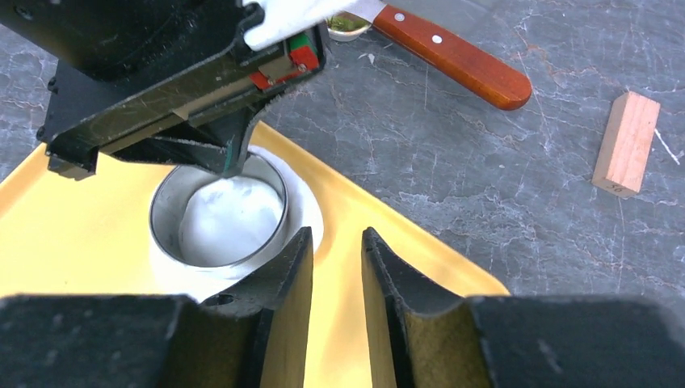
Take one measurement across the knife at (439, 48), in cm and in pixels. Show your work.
Actual size ≈ 2.6 cm
Opposite edges: (430, 64), (450, 31)
Size in the image = √((450 − 430)² + (64 − 31)²) = 39 px
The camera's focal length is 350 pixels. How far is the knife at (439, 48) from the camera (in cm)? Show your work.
Depth = focal length × actual size / size in the image = 350 × 2.6 / 39 = 23.3 cm
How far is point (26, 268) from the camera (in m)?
0.20
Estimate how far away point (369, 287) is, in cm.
10.8
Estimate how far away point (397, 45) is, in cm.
26.3
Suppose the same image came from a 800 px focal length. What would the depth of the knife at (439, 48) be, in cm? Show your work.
Depth = focal length × actual size / size in the image = 800 × 2.6 / 39 = 53.3 cm
